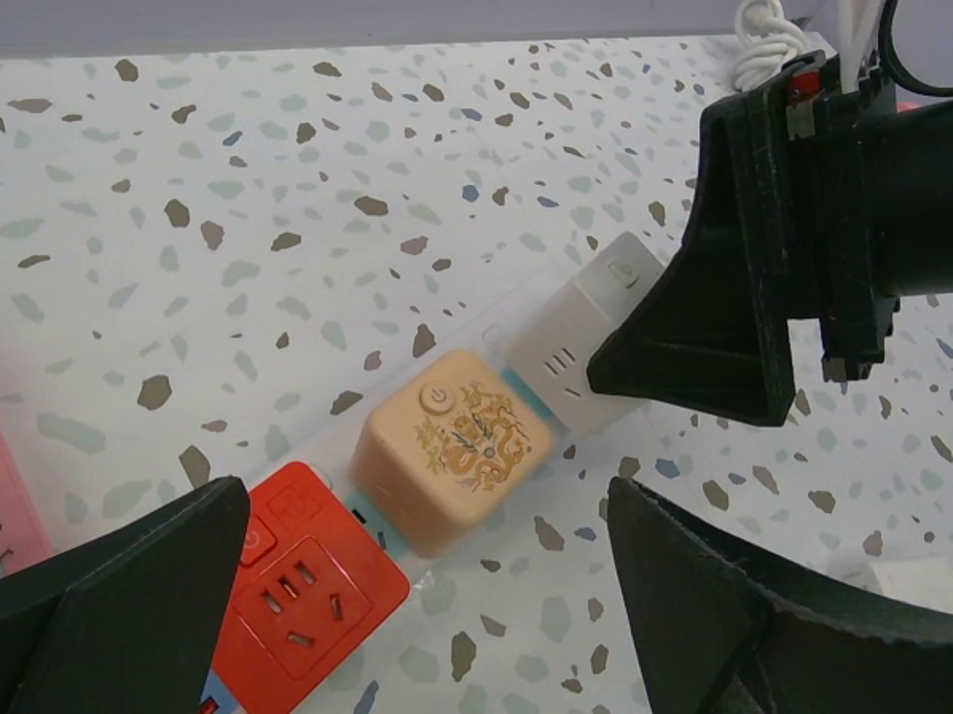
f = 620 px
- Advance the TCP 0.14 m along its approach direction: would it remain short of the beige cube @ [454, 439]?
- no
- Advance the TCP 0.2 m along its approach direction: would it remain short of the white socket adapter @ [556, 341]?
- no
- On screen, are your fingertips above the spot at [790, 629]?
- yes
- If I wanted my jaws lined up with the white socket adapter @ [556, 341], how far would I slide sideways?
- right 1.9 in
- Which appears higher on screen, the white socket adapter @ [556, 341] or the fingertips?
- the white socket adapter @ [556, 341]
